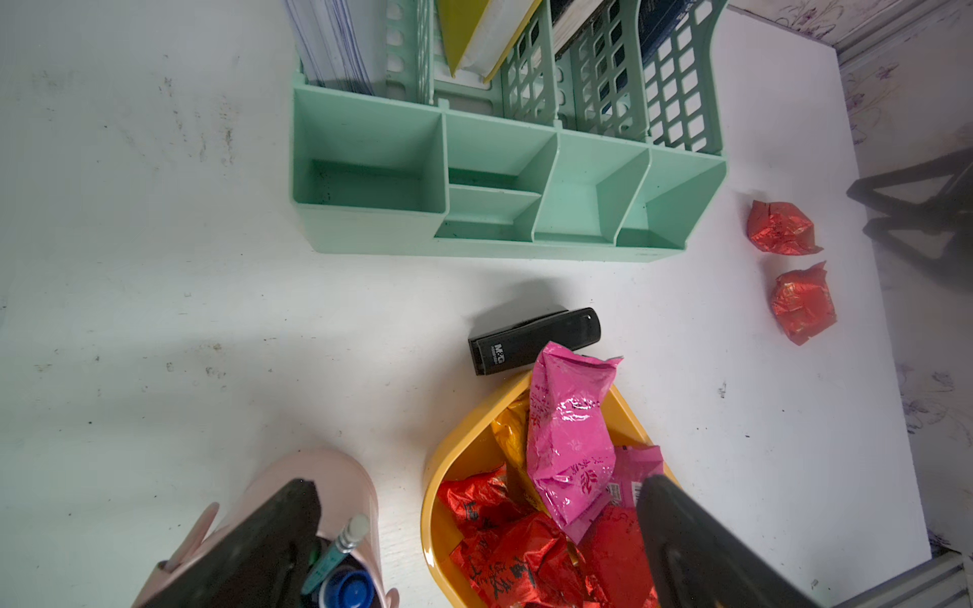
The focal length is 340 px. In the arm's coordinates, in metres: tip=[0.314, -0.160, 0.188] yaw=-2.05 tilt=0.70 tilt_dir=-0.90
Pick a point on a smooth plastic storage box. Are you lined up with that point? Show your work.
Smooth plastic storage box: at (586, 167)
Where the gripper would land if lowered straight down: (404, 407)
Error right in the image ~ 0.136 m
Error up in the image ~ 0.181 m
Image right, in the arm's axes = (cos(yaw), sin(yaw)) = (cos(-2.05), sin(-2.05)) = (-0.461, -0.887)
Image up, in the arm's axes = (-sin(yaw), cos(yaw)) = (0.887, -0.461)
Move = error right * image right + error up * image up = 0.136 * (-0.461, -0.887) + 0.181 * (0.887, -0.461) = (0.098, -0.204) m
Target = tip + move = (0.314, -0.160) + (0.098, -0.204) = (0.412, -0.364) m
Length of the move = sqrt(0.098**2 + (-0.204)**2) = 0.226 m
Lined up (within 0.02 m)? 0.226 >= 0.02, so no
